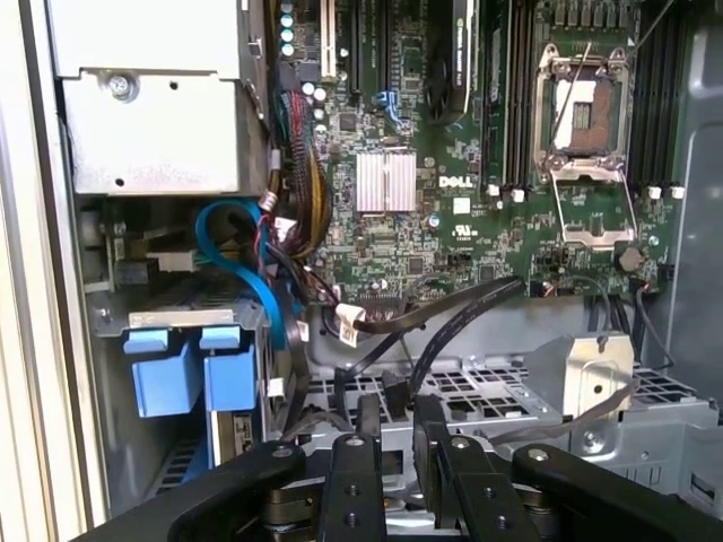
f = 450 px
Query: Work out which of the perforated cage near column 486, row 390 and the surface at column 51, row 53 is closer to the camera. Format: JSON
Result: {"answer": "surface at column 51, row 53"}
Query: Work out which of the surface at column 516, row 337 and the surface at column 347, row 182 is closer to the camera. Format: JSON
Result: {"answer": "surface at column 347, row 182"}
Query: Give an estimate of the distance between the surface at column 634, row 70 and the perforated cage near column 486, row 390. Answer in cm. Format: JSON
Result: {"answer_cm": 27.1}
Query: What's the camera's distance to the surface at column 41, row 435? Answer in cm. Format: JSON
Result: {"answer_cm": 34.5}
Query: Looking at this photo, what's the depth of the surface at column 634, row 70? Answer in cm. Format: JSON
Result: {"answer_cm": 34.1}
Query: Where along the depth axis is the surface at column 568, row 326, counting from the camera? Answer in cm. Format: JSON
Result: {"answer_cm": 38.5}
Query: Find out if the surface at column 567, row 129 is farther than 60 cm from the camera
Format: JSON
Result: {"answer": false}
